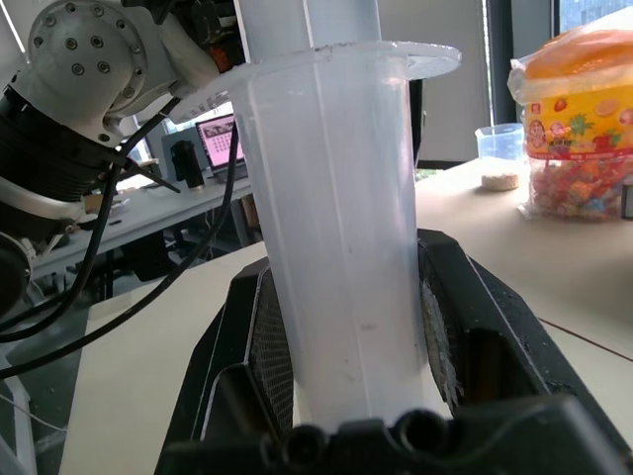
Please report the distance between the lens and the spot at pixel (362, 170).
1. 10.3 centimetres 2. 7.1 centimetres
2. 7.1 centimetres
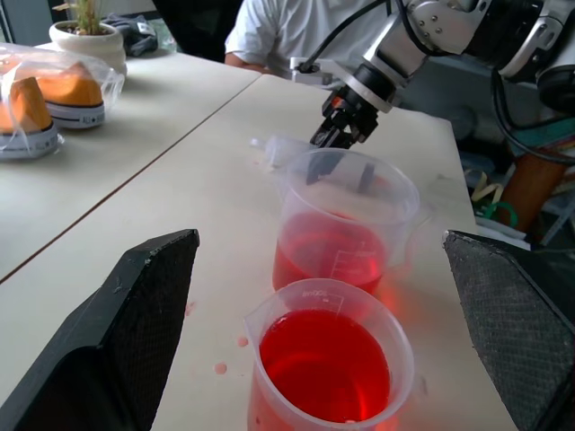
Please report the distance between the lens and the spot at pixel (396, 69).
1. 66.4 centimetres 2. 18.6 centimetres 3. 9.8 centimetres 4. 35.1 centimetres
4. 35.1 centimetres
